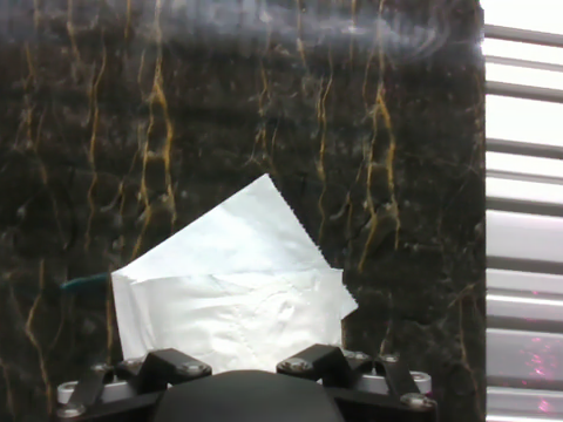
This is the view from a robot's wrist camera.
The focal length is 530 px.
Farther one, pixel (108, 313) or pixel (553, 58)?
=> Pixel (553, 58) is more distant.
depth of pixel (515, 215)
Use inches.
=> The depth is 14.1 inches.
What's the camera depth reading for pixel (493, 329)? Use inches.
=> Looks like 13.9 inches.
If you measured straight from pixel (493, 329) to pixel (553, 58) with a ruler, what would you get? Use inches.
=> Roughly 7.4 inches in a straight line.
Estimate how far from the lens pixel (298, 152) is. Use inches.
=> I'd say 13.3 inches.
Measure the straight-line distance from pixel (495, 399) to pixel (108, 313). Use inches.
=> Best guess: 9.9 inches.
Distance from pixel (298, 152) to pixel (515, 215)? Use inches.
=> ~5.9 inches
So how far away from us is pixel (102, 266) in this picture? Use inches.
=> Somewhere near 12.4 inches.
